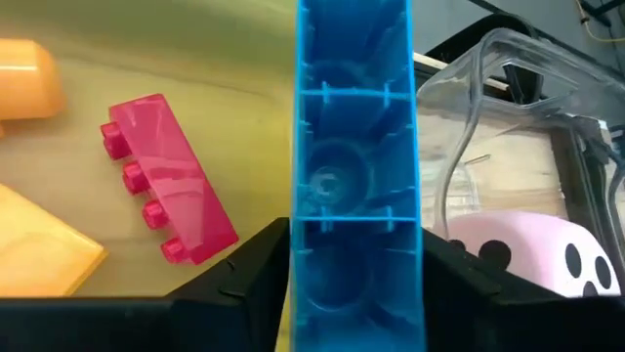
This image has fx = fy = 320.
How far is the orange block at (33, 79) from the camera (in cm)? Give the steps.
Physical size ≈ 2.6 cm
Opposite edges: (33, 41), (33, 117)
Size in the image = 117 - 41 = 76 px
Depth = focal length × physical size / size in the image = 320 × 2.6 / 76 = 10.9 cm
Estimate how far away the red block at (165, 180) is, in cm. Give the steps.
Physical size ≈ 6.2 cm
Opposite edges: (124, 103), (207, 258)
Size in the image = √((207 - 124)² + (258 - 103)²) = 176 px
Depth = focal length × physical size / size in the image = 320 × 6.2 / 176 = 11.3 cm
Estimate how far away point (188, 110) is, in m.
0.15
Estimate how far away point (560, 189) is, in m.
0.34
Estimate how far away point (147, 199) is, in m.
0.14
